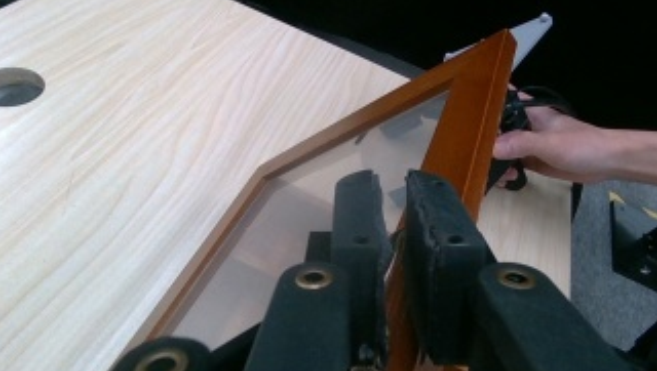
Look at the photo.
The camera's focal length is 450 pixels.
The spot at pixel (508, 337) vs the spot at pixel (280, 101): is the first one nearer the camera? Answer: Yes.
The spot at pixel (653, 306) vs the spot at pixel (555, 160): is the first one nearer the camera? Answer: No.
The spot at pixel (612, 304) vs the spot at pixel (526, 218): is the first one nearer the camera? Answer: No.
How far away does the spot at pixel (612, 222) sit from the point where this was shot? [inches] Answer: It's about 59.0 inches away.
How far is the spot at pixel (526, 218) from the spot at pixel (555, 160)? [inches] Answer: That's roughly 3.5 inches.
